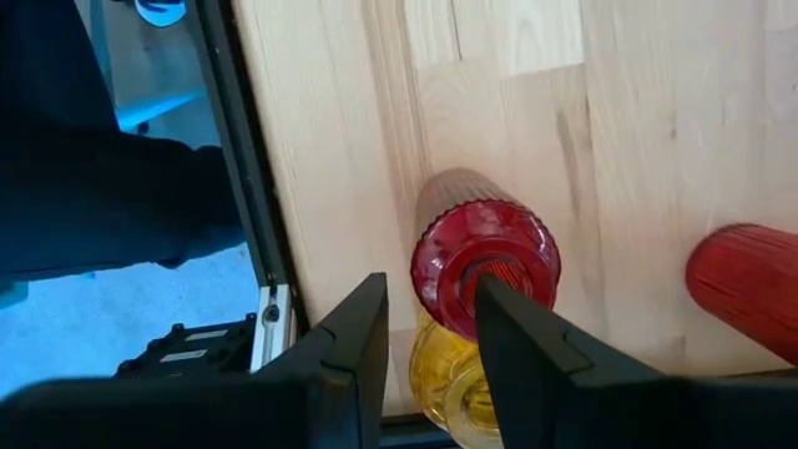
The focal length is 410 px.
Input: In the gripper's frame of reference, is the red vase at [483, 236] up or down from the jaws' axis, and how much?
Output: Up 0.4 inches.
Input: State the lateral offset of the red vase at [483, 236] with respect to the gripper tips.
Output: Right 0.6 inches.
